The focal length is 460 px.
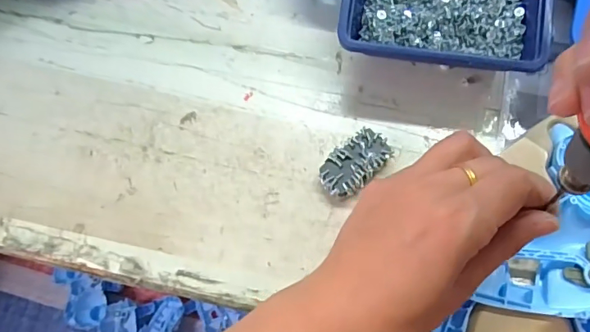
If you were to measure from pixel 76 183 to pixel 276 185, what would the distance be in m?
0.145

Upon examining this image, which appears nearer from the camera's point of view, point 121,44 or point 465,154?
point 465,154

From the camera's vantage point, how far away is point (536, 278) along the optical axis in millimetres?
274

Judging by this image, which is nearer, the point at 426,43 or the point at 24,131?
the point at 426,43

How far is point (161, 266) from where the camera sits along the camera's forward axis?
33.2cm

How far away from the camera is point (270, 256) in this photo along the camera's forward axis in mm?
325

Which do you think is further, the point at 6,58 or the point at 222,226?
the point at 6,58

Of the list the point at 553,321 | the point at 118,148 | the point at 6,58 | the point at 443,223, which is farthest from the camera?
the point at 6,58

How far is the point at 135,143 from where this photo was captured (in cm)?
36.4

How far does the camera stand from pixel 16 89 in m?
0.390

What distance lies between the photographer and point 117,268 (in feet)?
1.099

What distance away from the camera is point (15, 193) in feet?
1.198

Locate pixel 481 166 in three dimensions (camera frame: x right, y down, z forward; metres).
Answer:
(0.090, 0.000, 0.213)

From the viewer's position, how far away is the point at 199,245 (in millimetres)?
336

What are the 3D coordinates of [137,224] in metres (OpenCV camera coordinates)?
(-0.110, 0.041, 0.346)

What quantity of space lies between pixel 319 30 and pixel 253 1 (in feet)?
0.210

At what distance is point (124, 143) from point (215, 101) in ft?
0.242

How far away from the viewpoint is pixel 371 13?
33.5cm

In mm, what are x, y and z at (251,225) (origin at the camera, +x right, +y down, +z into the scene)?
(-29, 42, 334)

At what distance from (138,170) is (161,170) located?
1.7 centimetres

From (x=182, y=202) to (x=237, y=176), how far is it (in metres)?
0.043

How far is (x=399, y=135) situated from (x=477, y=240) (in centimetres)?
15.9

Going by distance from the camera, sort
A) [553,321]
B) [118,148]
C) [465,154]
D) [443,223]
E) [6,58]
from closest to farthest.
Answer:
[443,223] < [465,154] < [553,321] < [118,148] < [6,58]
